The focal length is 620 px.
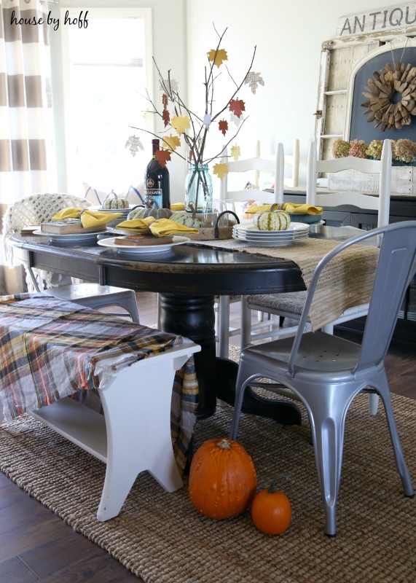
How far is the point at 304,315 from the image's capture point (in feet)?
5.12

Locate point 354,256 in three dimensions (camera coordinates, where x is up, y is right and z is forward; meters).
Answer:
(0.10, 0.40, 1.71)

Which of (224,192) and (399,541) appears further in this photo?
(224,192)

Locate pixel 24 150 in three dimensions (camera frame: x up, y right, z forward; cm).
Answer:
(101, -132, 446)

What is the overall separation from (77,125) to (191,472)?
3.65 m

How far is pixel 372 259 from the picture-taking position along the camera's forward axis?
5.77ft

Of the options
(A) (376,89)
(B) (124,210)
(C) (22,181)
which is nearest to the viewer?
(B) (124,210)

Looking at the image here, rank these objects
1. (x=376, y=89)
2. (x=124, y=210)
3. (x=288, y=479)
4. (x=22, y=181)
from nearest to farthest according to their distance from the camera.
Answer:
(x=288, y=479), (x=124, y=210), (x=376, y=89), (x=22, y=181)

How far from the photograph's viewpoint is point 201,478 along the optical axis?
1.68 metres

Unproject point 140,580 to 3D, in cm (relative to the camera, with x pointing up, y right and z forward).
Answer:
(-69, -16, 148)

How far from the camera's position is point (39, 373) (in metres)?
1.83

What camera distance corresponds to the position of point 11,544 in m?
1.64

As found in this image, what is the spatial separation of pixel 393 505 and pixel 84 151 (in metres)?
3.78

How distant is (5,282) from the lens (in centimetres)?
458

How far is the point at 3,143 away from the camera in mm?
4391

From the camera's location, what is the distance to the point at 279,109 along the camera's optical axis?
4.17 meters

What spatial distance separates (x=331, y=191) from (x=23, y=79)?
2373 millimetres

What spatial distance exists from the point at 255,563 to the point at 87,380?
24.5 inches

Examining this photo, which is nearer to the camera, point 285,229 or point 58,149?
point 285,229

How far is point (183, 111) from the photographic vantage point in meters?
4.88

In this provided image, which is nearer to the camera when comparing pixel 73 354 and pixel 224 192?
pixel 73 354

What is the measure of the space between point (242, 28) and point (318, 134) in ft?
3.62

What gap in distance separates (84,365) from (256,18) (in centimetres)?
338
